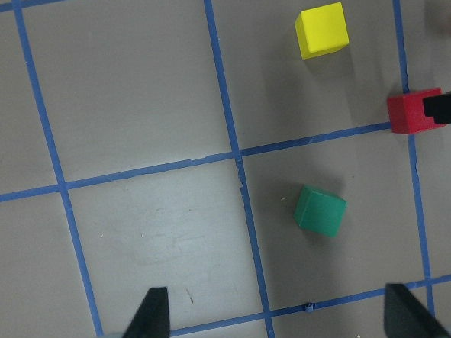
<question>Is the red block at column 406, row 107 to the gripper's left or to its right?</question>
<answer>Right.</answer>
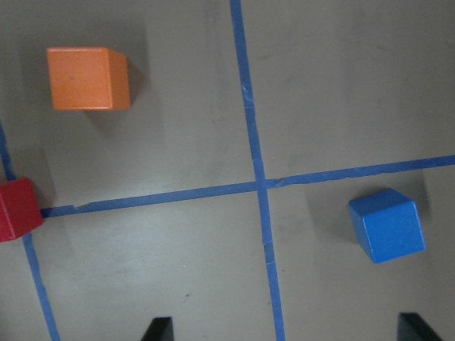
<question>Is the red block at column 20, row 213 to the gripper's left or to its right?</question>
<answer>Left.</answer>
